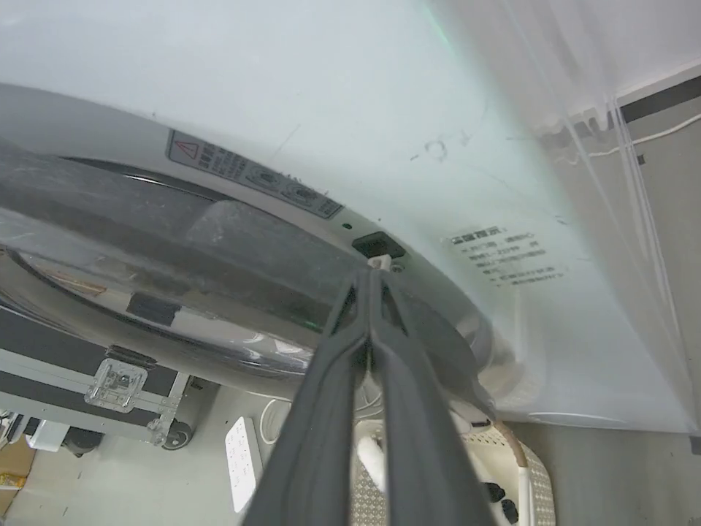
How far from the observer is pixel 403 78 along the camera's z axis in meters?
0.080

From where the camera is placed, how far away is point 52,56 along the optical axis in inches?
3.68

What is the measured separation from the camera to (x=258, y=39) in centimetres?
8.1

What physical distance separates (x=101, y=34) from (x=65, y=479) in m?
2.572

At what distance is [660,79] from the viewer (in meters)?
0.535

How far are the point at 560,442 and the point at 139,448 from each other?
1586 mm

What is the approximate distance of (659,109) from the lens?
576 millimetres

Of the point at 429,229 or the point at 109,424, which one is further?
the point at 109,424

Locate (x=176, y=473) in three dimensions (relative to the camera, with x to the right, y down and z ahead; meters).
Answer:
(-0.572, 0.692, 1.179)

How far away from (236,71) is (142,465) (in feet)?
5.586

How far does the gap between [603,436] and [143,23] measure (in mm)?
610

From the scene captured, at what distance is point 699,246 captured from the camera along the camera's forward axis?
0.480 metres

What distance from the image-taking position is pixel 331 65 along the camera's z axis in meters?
0.082

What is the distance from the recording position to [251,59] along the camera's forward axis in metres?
0.086

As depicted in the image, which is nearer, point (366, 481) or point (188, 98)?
point (188, 98)

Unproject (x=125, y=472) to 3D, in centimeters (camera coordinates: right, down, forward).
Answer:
(-90.2, 84.1, 143.7)

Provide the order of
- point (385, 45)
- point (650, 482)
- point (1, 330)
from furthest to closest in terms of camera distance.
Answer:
point (1, 330) → point (650, 482) → point (385, 45)

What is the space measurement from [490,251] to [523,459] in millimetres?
368

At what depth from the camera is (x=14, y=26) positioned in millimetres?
90

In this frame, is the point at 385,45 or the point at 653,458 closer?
the point at 385,45

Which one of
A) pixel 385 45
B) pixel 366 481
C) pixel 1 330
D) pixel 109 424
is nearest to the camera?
pixel 385 45

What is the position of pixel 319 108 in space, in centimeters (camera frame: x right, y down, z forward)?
(-0.8, -4.0, 9.2)

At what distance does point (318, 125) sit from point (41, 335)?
1.106 meters
